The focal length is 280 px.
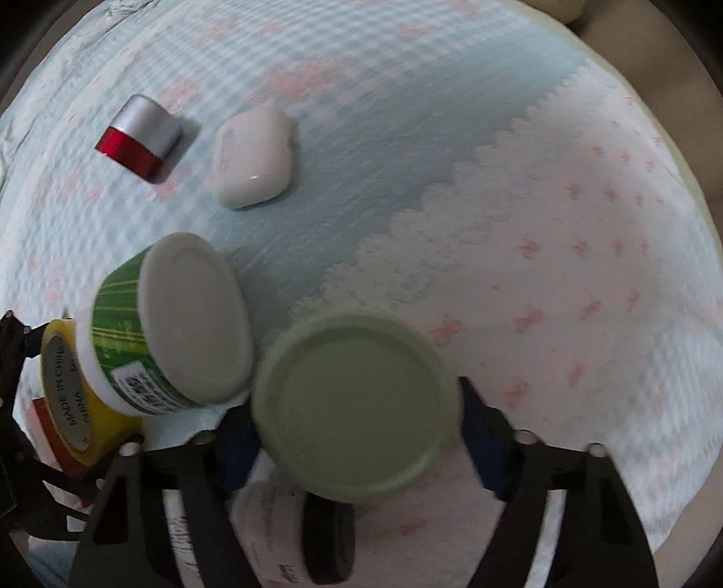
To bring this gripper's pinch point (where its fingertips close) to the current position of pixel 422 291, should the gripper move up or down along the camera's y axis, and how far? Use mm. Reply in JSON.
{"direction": "up", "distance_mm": 42}

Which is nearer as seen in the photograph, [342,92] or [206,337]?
[206,337]

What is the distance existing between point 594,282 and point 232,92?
23.3 cm

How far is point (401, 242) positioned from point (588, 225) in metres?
0.106

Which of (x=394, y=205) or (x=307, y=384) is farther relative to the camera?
(x=394, y=205)

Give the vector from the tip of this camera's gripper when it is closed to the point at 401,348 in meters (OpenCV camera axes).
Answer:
(0.012, -0.022, -0.039)

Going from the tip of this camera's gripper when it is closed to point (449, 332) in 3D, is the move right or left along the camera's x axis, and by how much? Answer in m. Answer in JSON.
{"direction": "right", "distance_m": 0.034}

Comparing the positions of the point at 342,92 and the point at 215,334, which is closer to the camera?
the point at 215,334

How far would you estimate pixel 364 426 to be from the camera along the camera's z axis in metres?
0.085

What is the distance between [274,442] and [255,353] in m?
0.042

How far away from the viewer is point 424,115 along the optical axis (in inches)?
4.53

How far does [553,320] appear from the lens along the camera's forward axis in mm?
107

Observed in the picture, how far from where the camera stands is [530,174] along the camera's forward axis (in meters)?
0.111

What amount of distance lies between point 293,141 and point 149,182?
0.096 metres

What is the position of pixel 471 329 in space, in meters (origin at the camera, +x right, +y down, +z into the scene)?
(0.045, 0.010, 0.109)

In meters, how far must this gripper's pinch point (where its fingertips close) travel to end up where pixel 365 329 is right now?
0.048

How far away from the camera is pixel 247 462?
7.6 cm

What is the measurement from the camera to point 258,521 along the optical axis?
10.7 cm

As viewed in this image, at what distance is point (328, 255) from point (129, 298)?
80mm

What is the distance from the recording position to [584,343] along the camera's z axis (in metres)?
0.106

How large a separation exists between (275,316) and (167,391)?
5.5 centimetres

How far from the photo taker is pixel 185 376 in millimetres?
77

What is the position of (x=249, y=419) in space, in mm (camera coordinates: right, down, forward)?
(-39, 39, 85)

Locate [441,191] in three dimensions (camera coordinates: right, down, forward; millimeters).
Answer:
(35, -51, 113)

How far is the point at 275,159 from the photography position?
112 millimetres
